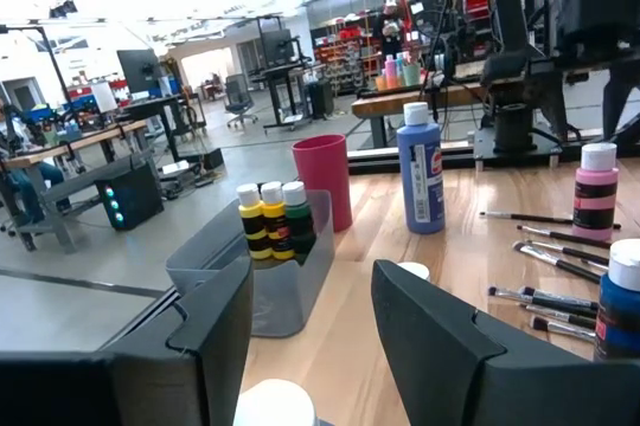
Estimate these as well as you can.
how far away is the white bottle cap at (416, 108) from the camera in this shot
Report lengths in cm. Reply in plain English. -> Relative to the camera, the white bottle cap at (416, 108) sits at a depth of 45.9cm.
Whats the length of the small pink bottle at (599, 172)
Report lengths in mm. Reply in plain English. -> At its longest, the small pink bottle at (599, 172) measures roughly 102mm.
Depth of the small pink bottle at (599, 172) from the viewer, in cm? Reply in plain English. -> The small pink bottle at (599, 172) sits 37.6cm from the camera.
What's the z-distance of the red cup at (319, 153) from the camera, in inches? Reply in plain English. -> The depth of the red cup at (319, 153) is 20.0in.
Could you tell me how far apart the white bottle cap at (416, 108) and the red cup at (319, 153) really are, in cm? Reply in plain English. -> Straight-line distance, the white bottle cap at (416, 108) to the red cup at (319, 153): 13.1cm.
